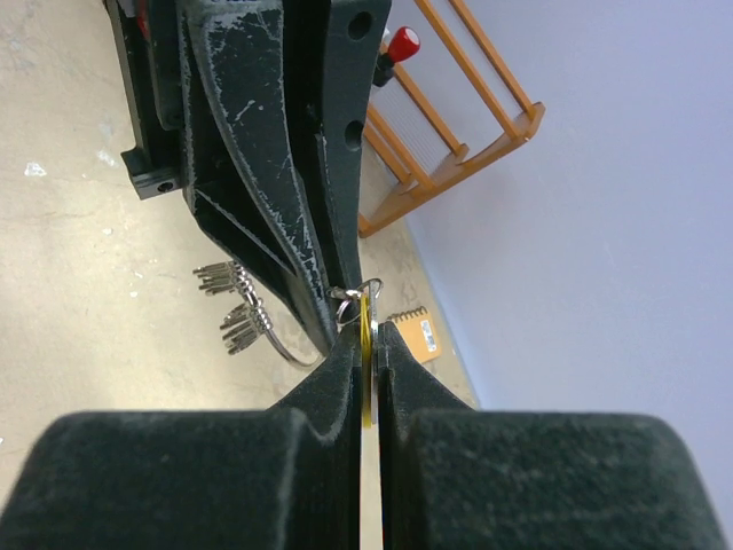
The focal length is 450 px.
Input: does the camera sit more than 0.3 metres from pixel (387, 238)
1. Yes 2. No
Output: 1.
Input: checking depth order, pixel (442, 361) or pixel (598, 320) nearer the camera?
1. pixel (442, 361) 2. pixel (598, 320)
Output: 2.
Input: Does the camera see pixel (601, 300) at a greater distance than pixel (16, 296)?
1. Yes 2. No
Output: 1.
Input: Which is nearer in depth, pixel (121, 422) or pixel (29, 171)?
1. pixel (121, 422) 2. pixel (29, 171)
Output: 1.
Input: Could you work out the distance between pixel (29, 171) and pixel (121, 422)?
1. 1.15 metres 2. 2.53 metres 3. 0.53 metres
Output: 3.
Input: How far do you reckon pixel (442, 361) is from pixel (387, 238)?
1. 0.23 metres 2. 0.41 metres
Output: 1.
